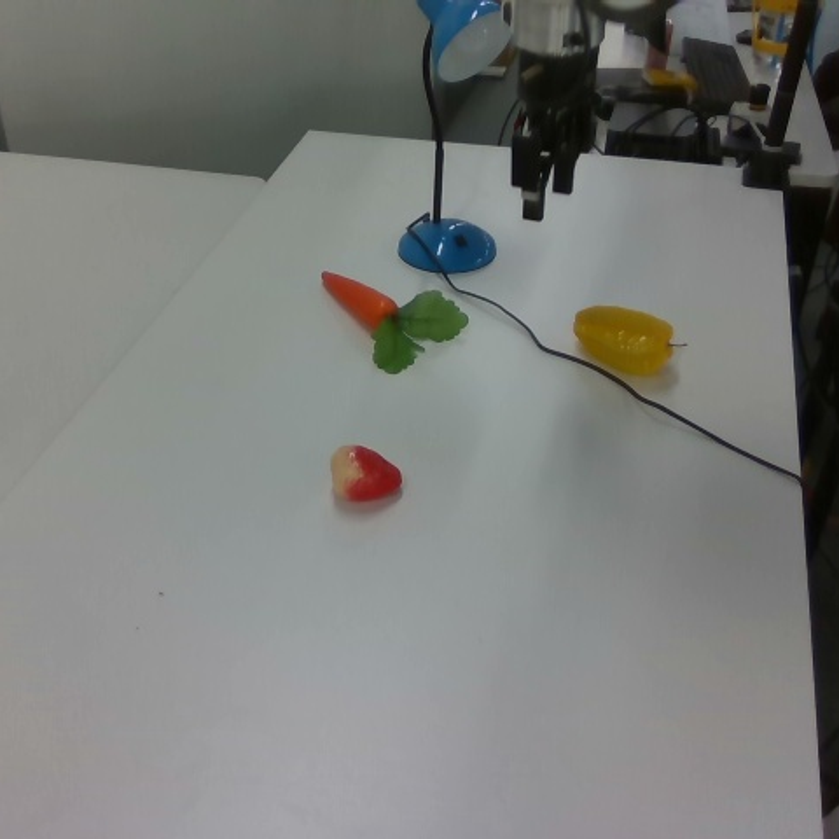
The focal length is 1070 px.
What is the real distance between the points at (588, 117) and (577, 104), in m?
0.09
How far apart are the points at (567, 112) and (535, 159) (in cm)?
7.6
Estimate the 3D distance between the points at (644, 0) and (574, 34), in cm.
13.2
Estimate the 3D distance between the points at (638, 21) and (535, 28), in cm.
13.1
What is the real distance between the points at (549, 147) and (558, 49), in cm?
10.3
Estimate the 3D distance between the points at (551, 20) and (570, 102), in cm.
8.4
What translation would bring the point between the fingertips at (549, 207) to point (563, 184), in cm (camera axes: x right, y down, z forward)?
1.9, -2.8, 1.5
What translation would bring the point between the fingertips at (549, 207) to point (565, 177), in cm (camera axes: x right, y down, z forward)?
1.9, -3.4, 0.9
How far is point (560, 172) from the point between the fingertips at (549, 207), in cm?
4.3
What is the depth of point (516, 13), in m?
1.01
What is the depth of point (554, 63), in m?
1.01
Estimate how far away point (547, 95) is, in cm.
103.3
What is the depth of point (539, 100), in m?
1.04
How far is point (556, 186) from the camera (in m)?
1.16
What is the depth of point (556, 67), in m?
1.01
